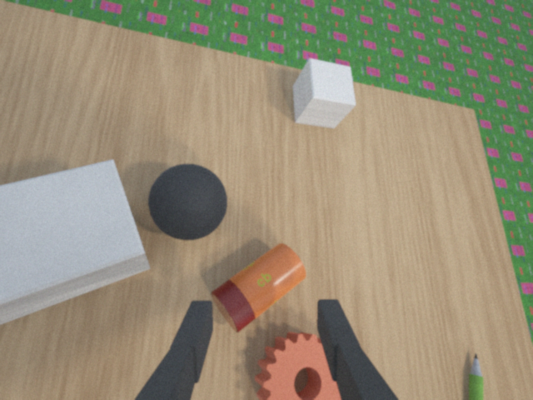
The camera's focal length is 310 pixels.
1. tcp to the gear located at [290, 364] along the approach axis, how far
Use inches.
0.6 in.
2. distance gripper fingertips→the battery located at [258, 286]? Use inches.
0.9 in.
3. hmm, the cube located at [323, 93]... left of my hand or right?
Right.
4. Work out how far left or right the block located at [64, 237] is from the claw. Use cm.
Left: 7.7 cm.
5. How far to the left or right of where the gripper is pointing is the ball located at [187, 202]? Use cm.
Left: 3.8 cm.
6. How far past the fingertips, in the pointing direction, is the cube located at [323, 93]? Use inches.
3.4 in.
